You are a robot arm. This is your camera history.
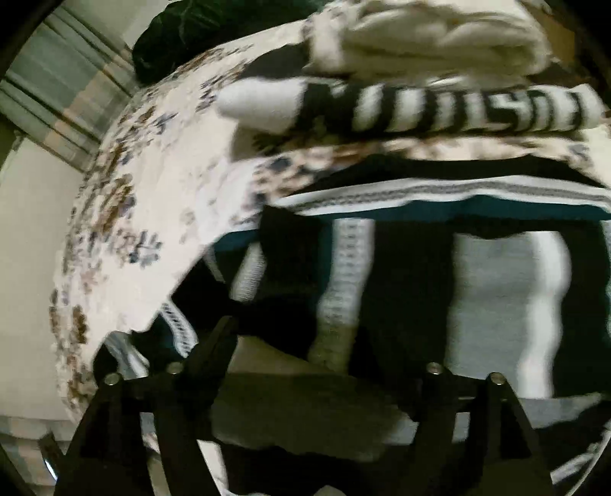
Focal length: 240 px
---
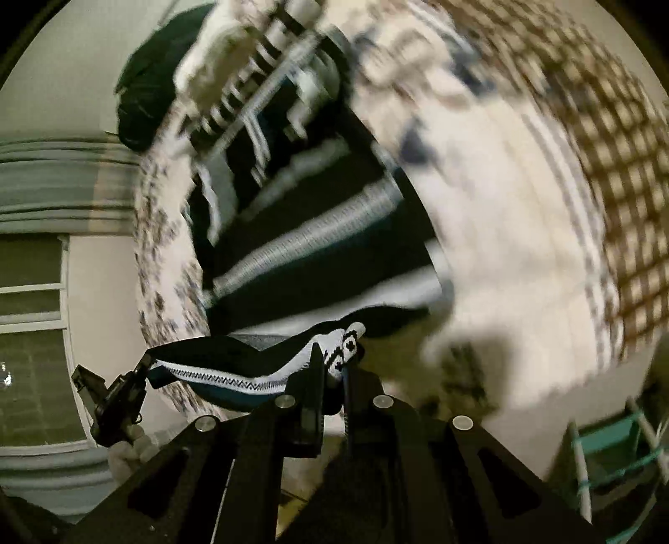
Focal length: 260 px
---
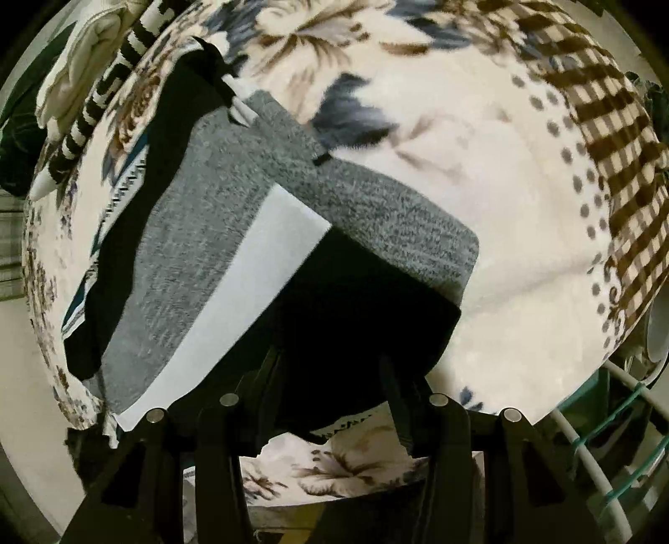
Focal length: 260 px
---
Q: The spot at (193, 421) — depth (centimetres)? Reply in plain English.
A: Looking through the camera, the spot at (193, 421) is about 6.8 cm away.
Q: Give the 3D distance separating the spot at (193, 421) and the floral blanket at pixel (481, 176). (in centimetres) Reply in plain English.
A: The Euclidean distance from the spot at (193, 421) to the floral blanket at pixel (481, 176) measures 17.8 cm.
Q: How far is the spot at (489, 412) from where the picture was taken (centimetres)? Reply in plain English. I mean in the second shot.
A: Looking through the camera, the spot at (489, 412) is about 24.7 cm away.
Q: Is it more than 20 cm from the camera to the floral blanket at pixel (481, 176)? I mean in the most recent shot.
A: Nope.
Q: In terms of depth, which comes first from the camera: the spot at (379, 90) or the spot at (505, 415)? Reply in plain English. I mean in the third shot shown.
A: From the camera's viewpoint, the closer of the spot at (379, 90) and the spot at (505, 415) is the spot at (505, 415).
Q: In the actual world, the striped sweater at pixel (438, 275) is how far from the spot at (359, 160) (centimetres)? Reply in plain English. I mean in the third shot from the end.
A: The vector from the striped sweater at pixel (438, 275) to the spot at (359, 160) has a length of 14.5 cm.
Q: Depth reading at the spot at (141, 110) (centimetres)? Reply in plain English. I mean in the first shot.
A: Seen from the camera, the spot at (141, 110) lies at a depth of 61.9 cm.
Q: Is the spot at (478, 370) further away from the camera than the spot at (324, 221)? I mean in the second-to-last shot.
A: Nope.
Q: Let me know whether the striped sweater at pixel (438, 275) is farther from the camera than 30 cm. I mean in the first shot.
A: Nope.
